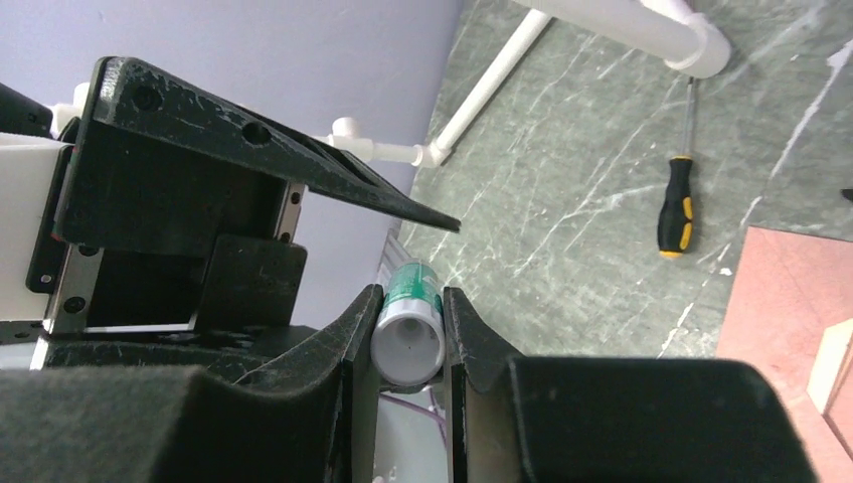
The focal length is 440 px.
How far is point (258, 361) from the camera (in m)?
0.152
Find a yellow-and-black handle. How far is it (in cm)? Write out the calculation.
Location: (676, 211)
Opposite edges: (675, 157), (675, 257)
Span in the image = 257 - 157 = 100 px
True span ≈ 8.4 cm
Distance from the camera = focal length · true span / span in the image = 440 · 8.4 / 100 = 37.0 cm
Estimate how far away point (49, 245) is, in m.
0.141
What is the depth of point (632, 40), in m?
0.305
